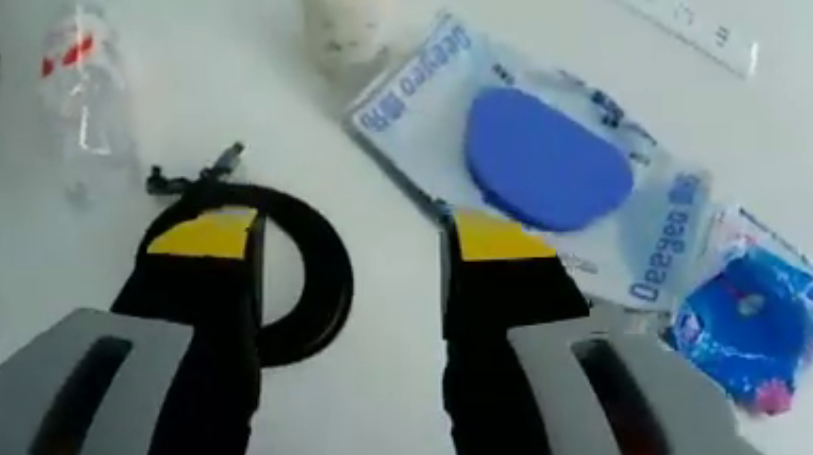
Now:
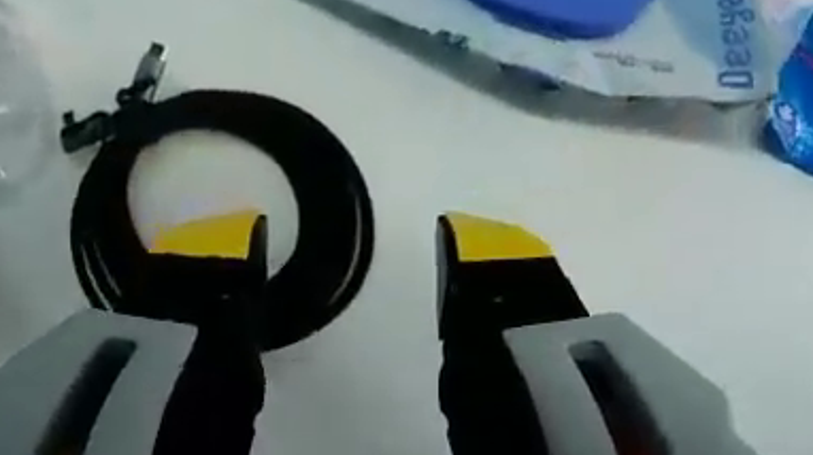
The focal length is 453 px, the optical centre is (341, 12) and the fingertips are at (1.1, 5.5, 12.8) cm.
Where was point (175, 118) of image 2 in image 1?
[237, 197]
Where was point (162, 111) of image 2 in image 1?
[229, 190]
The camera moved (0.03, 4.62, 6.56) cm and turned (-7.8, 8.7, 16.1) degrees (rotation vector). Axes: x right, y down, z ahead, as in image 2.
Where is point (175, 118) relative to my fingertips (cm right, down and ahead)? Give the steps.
Match in image 1: (237, 197)
Lens distortion: too large to triangulate
Depth ~ 16.4 cm
Right of the camera ~ -6.5 cm
Down from the camera ~ 4.1 cm
Offset = (right, down, depth) - fingertips = (-6.5, 4.1, 16.4) - (1.1, 5.5, 12.8) = (-7.6, -1.4, 3.6) cm
Would the fingertips close on that exact spot? no
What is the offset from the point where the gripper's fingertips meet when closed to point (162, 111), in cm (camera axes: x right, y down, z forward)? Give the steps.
Match in image 1: (229, 190)
Lens distortion: too large to triangulate
Depth ~ 16.4 cm
Right of the camera ~ -7.0 cm
Down from the camera ~ 3.9 cm
Offset = (right, down, depth) - fingertips = (-7.0, 3.9, 16.4) - (1.1, 5.5, 12.8) = (-8.1, -1.6, 3.6) cm
Would the fingertips close on that exact spot? no
